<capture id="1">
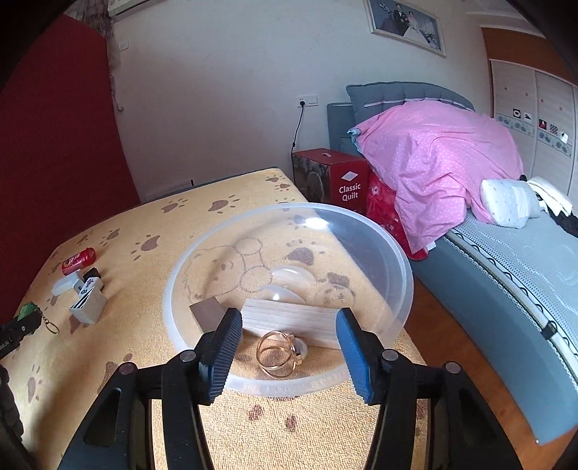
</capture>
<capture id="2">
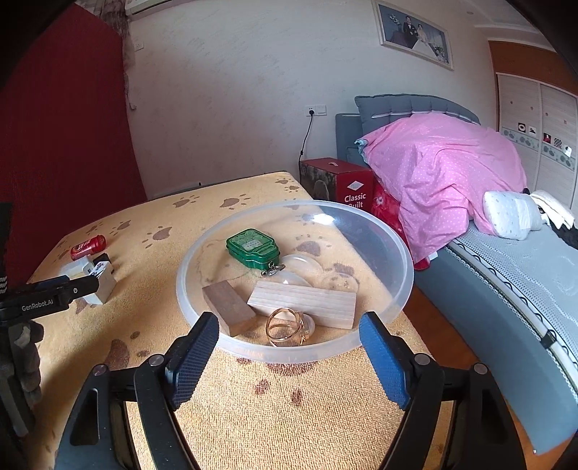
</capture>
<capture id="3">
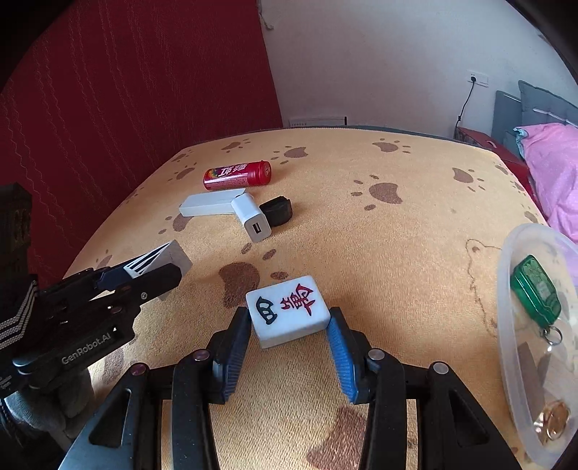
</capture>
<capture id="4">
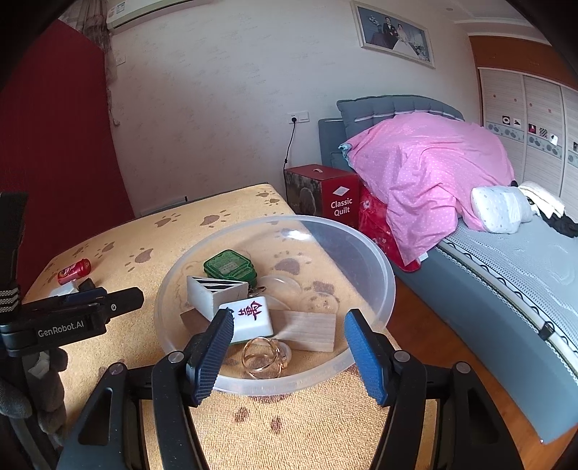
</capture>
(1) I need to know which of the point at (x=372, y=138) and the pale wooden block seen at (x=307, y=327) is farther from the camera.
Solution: The point at (x=372, y=138), it's more distant.
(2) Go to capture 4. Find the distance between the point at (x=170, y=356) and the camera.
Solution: About 2.8 inches from the camera.
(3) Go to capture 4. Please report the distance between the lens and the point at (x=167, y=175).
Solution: 54.3 inches from the camera.
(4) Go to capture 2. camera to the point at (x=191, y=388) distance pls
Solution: Looks like 2.8 inches.
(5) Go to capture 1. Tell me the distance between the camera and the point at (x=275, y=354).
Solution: I'd say 6.1 inches.
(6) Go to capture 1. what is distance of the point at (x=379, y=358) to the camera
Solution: It's roughly 2.9 inches from the lens.
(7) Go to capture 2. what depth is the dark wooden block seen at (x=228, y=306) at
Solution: Maybe 7.2 inches.
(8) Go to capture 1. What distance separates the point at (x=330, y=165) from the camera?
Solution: It's roughly 45.4 inches from the lens.
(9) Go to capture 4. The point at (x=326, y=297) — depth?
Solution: Looks like 8.4 inches.
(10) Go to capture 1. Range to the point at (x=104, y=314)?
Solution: The depth is 8.0 inches.
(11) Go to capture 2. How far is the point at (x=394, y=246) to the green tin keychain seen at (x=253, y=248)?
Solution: Approximately 5.9 inches.
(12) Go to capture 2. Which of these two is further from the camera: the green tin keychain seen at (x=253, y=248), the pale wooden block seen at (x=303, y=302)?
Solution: The green tin keychain is further away.
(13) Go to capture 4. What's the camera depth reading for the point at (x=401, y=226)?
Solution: The camera is 40.4 inches from the point at (x=401, y=226).
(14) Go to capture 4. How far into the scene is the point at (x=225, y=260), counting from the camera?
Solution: 9.7 inches.
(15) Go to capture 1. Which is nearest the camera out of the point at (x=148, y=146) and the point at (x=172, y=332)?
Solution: Should be the point at (x=172, y=332).
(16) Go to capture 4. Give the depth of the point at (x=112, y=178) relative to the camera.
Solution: The depth is 41.8 inches.
